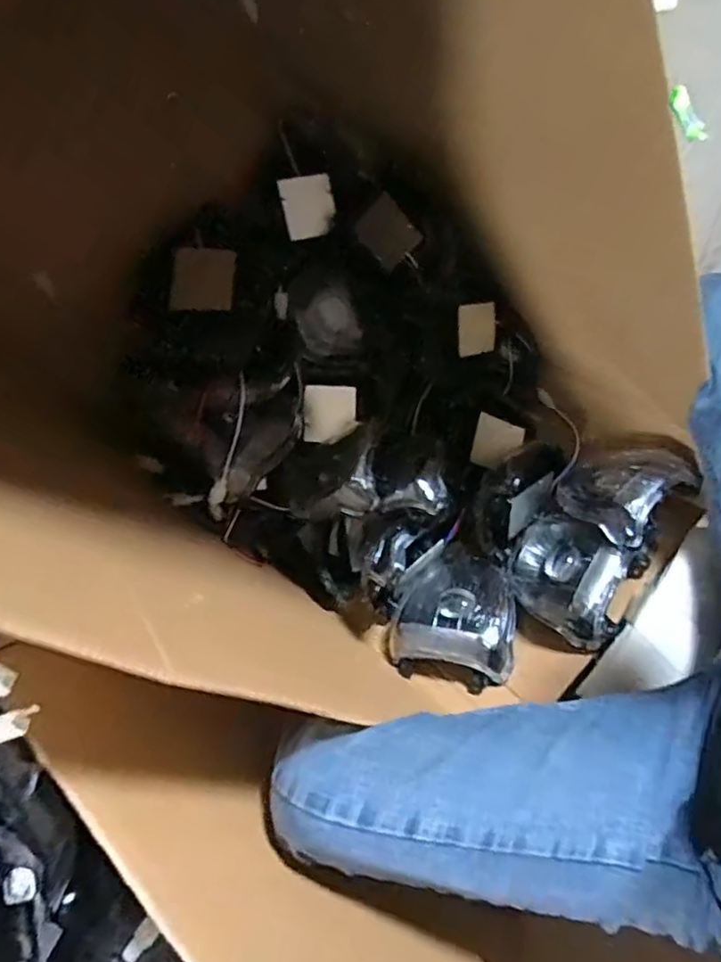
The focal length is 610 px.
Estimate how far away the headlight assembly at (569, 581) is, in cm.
65.2
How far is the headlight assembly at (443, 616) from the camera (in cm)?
66.8
